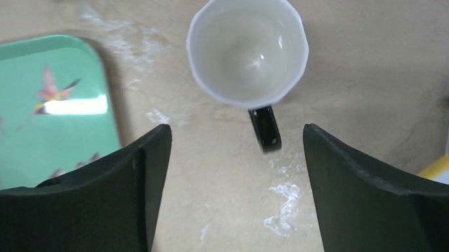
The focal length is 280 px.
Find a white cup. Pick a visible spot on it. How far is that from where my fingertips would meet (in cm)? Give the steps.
Where the fingertips would meet: pixel (237, 129), depth ≈ 15.0 cm
White cup: pixel (247, 47), depth ≈ 21.6 cm
Ahead = object depth - fingertip depth = 21.6 - 15.0 = 6.6 cm
Right of the fingertips ≈ 0.7 cm
Down from the fingertips ≈ -5.6 cm
Distance = √(ahead² + right² + down²) = √(6.6² + 0.7² + (-5.6)²) = 8.7 cm
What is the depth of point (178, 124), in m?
0.30
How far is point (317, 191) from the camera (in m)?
0.12
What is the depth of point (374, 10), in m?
0.31
